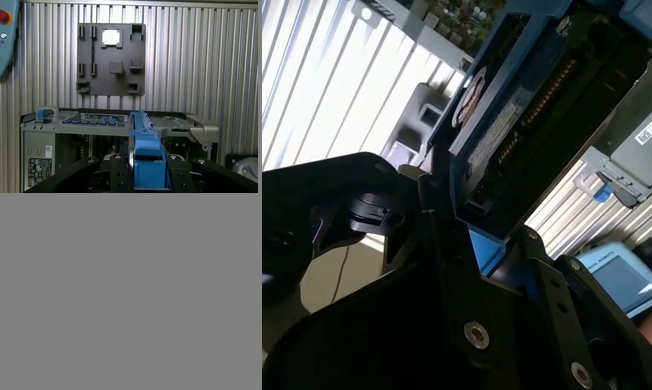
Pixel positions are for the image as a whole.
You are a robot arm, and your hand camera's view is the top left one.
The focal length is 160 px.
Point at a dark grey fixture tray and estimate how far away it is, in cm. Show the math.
Location: (111, 84)
Endpoints: (110, 95), (111, 23)
Span in the image = √((111 − 110)² + (95 − 23)²) = 72 px
Real span ≈ 21.5 cm
Depth = focal length × real span ÷ span in the image = 160 × 21.5 ÷ 72 = 47.8 cm
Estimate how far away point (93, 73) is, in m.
0.460
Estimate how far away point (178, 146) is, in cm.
48.3
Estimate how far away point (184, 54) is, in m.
0.484
